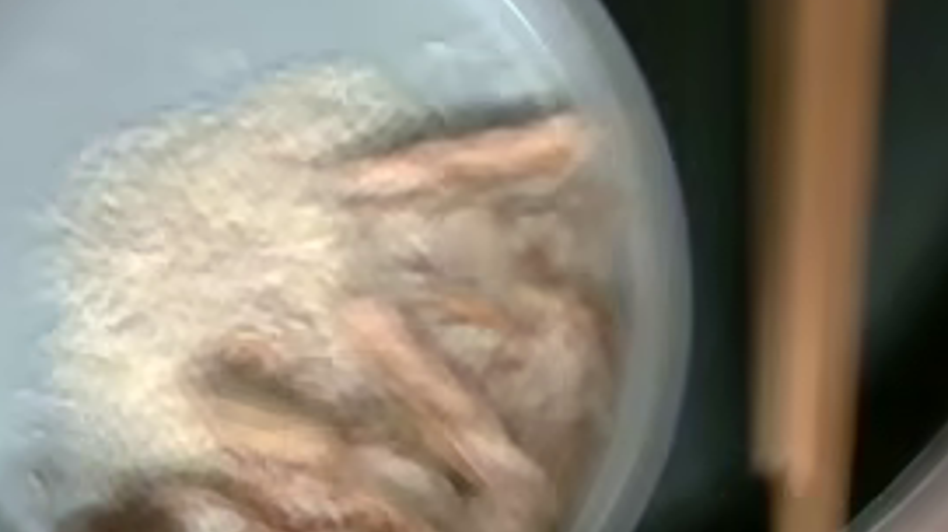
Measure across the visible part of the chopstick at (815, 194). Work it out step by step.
Physical span ~ 2.0 cm
Opposite edges: (760, 194), (869, 194)
Span in the image = 869 - 760 = 109 px
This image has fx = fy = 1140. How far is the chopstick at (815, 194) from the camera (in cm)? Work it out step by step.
Depth = focal length * physical span / span in the image = 1140 * 2.0 / 109 = 20.9 cm
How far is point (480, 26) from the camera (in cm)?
21.9
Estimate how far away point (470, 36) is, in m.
0.220
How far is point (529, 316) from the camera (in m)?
0.227
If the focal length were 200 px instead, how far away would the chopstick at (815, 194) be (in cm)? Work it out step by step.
Depth = focal length * physical span / span in the image = 200 * 2.0 / 109 = 3.7 cm
